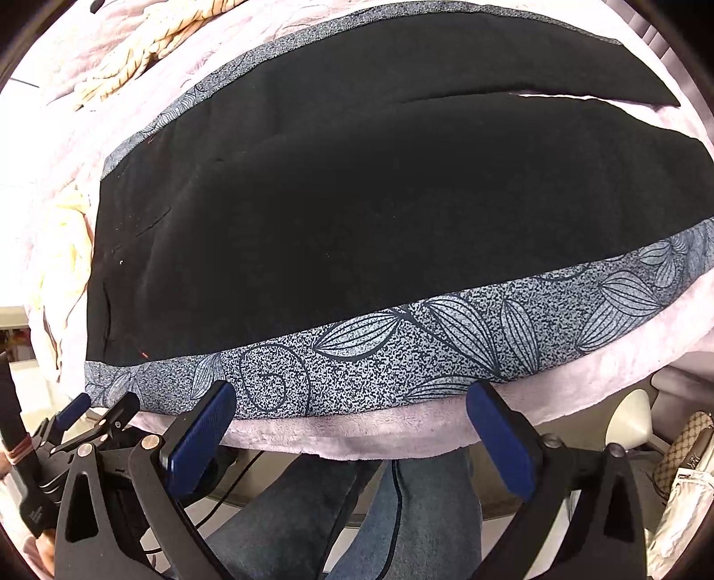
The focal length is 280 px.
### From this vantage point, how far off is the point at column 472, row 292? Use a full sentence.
Measured from the camera, the point at column 472, row 292 is 133 millimeters away.

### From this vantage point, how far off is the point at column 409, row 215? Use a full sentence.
Measured from the camera, the point at column 409, row 215 is 140 millimeters away.

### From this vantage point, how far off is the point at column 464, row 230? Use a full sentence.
Measured from the camera, the point at column 464, row 230 is 132 millimeters away.

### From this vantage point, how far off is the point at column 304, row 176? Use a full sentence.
Measured from the camera, the point at column 304, row 176 is 155 millimeters away.

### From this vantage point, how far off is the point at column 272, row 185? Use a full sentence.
Measured from the camera, the point at column 272, row 185 is 161 millimeters away.

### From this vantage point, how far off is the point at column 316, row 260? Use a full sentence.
Measured from the camera, the point at column 316, row 260 is 155 millimeters away.

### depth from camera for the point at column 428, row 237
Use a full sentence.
The camera is separated from the point at column 428, row 237 by 138 millimeters.

